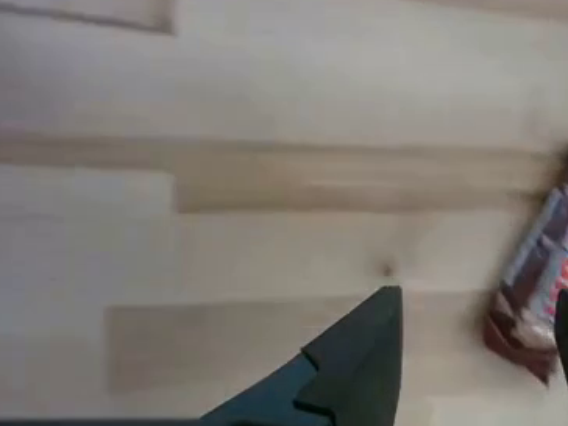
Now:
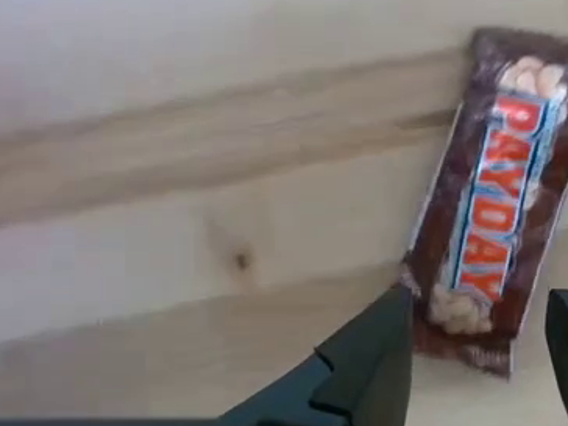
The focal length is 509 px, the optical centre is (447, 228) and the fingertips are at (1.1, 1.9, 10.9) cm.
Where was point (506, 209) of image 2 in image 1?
out of view
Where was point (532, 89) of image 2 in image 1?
out of view
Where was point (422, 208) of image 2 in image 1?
[519, 256]
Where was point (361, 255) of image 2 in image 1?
[469, 280]
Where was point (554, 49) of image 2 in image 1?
out of view
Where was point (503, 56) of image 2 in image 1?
out of view
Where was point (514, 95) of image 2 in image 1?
out of view
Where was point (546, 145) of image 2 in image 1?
out of view
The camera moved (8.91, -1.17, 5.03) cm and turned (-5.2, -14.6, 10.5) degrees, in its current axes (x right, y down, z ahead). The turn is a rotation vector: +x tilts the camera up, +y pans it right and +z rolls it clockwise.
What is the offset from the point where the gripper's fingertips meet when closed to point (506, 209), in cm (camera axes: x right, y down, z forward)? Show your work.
Same point in image 1: out of view, so can't triangulate
Estimated depth: about 13.6 cm
Right of the camera = (x - centre x) * depth / focal length = (506 - 447) * 13.6 / 509 = 1.6 cm
Down from the camera = (y - centre y) * depth / focal length = (209 - 228) * 13.6 / 509 = -0.5 cm
Offset = (right, down, depth) - fingertips = (1.6, -0.5, 13.6) - (1.1, 1.9, 10.9) = (0.5, -2.4, 2.7) cm
If I closed now, would that point be between the fingertips? no
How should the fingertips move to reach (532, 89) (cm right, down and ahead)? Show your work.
Same point in image 1: out of view, so can't triangulate
Estimated depth: about 13.5 cm
Right of the camera = (x - centre x) * depth / focal length = (532 - 447) * 13.5 / 509 = 2.3 cm
Down from the camera = (y - centre y) * depth / focal length = (89 - 228) * 13.5 / 509 = -3.7 cm
Offset = (right, down, depth) - fingertips = (2.3, -3.7, 13.5) - (1.1, 1.9, 10.9) = (1.2, -5.6, 2.6) cm
If I closed now, would that point be between the fingertips? no
